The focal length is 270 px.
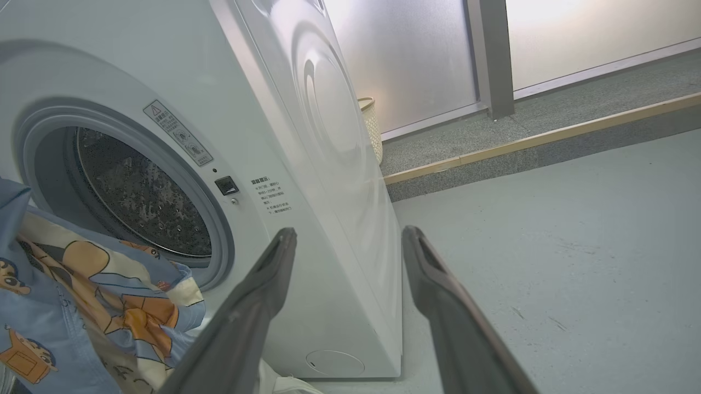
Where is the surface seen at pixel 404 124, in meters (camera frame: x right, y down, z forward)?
(0.263, -0.328, 1.265)

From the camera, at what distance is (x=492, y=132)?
103.1 cm

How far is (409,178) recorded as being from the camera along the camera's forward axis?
104.1 cm

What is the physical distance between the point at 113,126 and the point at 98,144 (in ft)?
0.624

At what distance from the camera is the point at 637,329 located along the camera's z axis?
0.462m

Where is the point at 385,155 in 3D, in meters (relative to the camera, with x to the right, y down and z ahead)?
(0.170, -0.174, 1.225)

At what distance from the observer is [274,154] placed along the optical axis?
0.297 meters

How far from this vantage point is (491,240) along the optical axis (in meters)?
0.764

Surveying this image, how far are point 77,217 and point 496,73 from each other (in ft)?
4.246

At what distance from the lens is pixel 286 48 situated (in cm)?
34.2

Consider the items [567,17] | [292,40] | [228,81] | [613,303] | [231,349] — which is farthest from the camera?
[567,17]

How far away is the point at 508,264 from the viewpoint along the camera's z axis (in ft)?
2.229

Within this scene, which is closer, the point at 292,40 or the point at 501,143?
the point at 292,40

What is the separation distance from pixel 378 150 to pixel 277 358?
807 millimetres

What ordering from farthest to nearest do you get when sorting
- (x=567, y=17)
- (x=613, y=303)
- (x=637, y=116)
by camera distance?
(x=567, y=17)
(x=637, y=116)
(x=613, y=303)

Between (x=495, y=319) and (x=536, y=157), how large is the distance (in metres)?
0.632

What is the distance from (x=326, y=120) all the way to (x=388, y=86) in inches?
33.73

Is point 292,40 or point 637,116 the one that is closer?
point 292,40

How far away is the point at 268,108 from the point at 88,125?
0.252m

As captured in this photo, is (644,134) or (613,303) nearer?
(613,303)

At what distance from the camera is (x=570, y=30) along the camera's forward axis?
97.9 cm

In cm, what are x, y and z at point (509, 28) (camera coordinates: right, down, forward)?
(61.7, -63.5, 100.5)

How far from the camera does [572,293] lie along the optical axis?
1.849ft
